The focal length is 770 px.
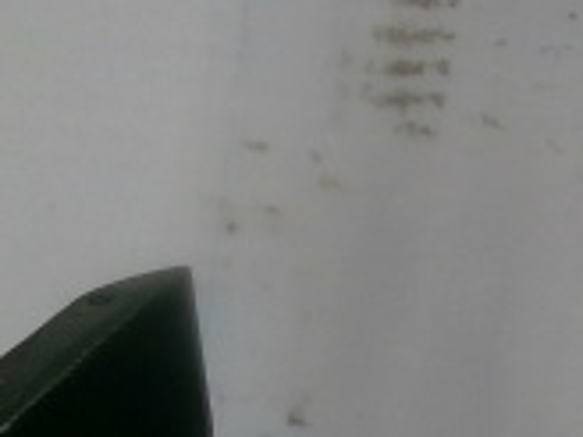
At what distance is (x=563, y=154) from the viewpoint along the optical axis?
0.839ft

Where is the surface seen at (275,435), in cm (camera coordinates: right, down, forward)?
(-0.5, 8.2, 29.3)

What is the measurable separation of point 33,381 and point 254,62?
22.7cm

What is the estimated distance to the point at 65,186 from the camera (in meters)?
0.318

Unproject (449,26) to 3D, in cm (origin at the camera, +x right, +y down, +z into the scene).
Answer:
(5.5, -6.7, 26.8)

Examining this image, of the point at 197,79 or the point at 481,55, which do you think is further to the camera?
the point at 197,79

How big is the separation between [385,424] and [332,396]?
2.2 cm

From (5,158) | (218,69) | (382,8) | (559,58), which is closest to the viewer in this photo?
(559,58)

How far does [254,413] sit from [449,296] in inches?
3.43

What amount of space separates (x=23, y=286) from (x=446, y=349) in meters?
0.166

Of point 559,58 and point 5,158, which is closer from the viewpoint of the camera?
point 559,58

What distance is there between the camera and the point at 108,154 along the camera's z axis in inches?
12.27

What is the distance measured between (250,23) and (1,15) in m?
0.097

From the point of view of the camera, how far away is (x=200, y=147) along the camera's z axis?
299mm

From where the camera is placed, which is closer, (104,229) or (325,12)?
(325,12)

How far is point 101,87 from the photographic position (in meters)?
0.312

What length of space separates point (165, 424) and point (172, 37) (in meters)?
0.231

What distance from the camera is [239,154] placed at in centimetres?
29.4

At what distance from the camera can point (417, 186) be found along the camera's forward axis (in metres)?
0.273

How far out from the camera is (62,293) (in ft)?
1.050

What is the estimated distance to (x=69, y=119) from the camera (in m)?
0.316

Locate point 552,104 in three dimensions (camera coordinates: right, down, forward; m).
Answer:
(0.090, -0.040, 0.257)

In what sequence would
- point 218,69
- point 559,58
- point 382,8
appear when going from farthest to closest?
point 218,69 > point 382,8 > point 559,58
